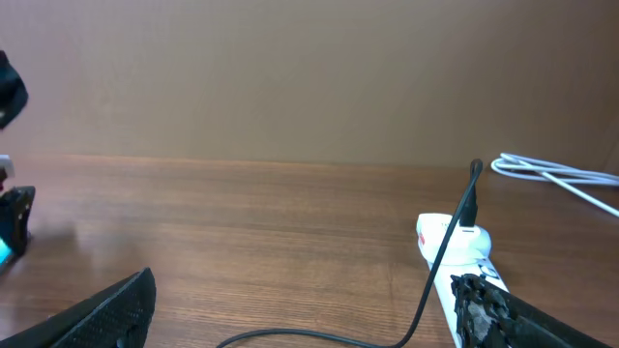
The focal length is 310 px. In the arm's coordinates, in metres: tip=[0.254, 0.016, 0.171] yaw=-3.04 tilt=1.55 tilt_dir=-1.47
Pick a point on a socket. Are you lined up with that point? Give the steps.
Socket: pixel (455, 246)
Where the gripper would land if it went straight down: below the picture
Offset right in the picture ≈ 0.158 m
Offset up in the picture ≈ 0.196 m
Picture right, in the arm's axes = (cos(yaw), sin(yaw)) = (cos(-3.04), sin(-3.04)) = (-0.995, -0.101)
Picture up, in the arm's axes = (-sin(yaw), cos(yaw)) = (0.101, -0.995)
Move = offset right × picture right + offset up × picture up = 0.158 × (-0.995, -0.101) + 0.196 × (0.101, -0.995) = (-0.137, -0.211) m
New position = tip + move = (0.254, 0.016) + (-0.137, -0.211) = (0.117, -0.195) m
Distance to move = √((-0.137)² + (-0.211)²) = 0.252 m
Lined up (within 0.02 m)? 0.252 ≥ 0.02, so no
